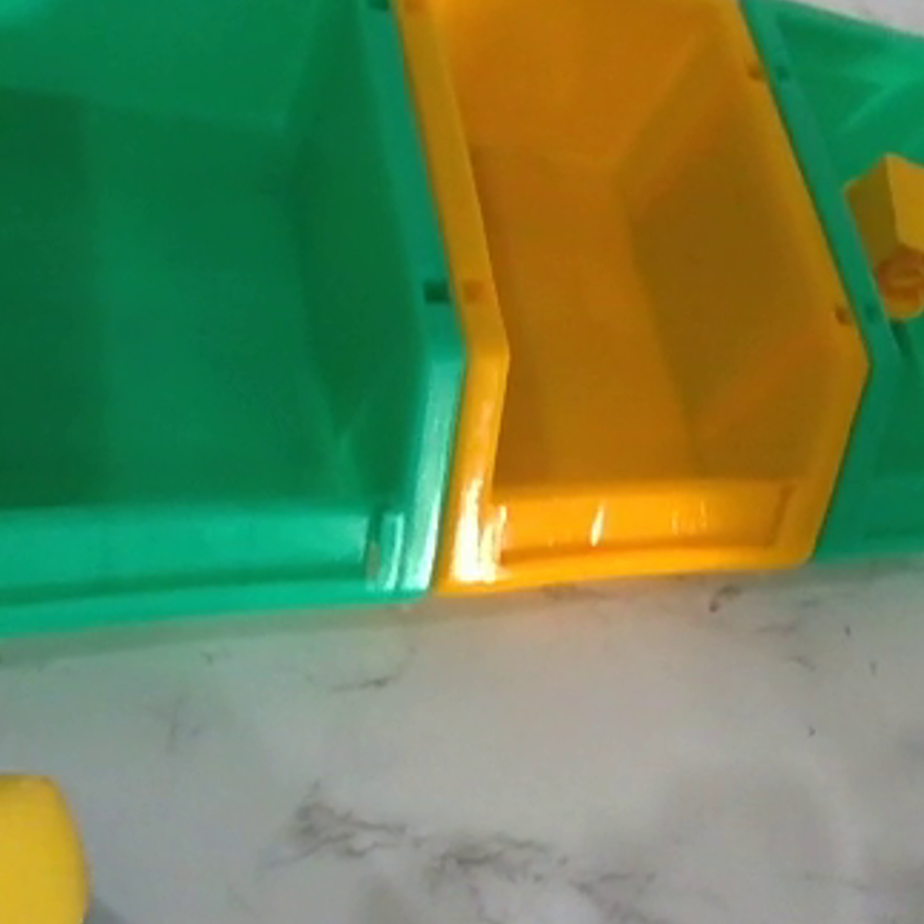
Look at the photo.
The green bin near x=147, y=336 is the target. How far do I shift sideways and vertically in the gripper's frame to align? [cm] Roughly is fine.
To line the gripper up with the green bin near x=147, y=336 in its own frame, it should move 14 cm left and 4 cm down.
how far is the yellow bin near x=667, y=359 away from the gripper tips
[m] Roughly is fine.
I estimate 0.30 m.
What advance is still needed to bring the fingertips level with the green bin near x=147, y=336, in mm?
I'd say 215 mm.
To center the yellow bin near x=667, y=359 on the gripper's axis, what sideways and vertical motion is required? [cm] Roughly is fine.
The sideways and vertical offset from the gripper's axis to the yellow bin near x=667, y=359 is 1 cm right and 8 cm down.
